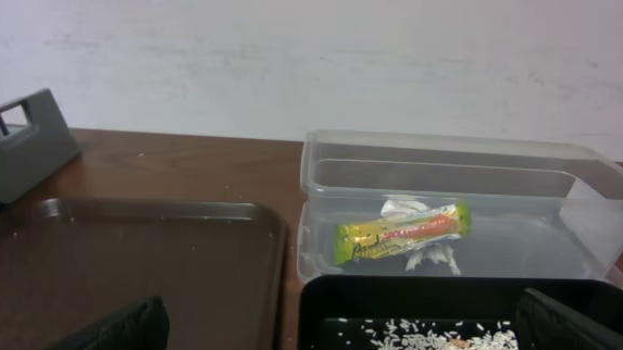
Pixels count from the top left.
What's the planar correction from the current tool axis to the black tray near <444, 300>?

It's 9.1 cm right and 13.1 cm down in the gripper's frame.

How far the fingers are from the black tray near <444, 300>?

It measures 22.5 cm.

